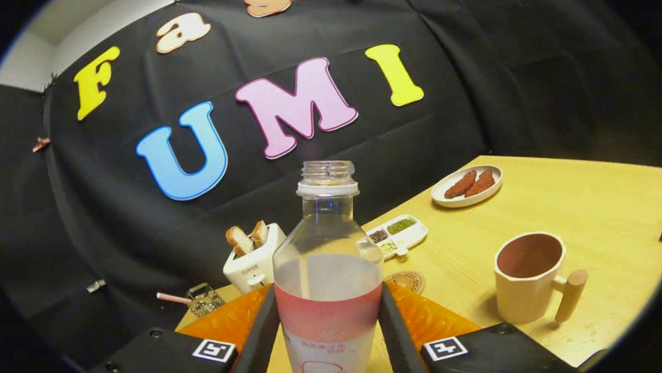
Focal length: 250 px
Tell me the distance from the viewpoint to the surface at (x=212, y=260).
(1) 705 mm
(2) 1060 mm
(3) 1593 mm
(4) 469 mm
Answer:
1
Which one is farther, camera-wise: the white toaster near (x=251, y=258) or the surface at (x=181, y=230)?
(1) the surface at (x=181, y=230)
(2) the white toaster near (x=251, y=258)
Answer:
1
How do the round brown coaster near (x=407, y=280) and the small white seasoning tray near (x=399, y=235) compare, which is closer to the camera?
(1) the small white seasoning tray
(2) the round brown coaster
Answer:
2
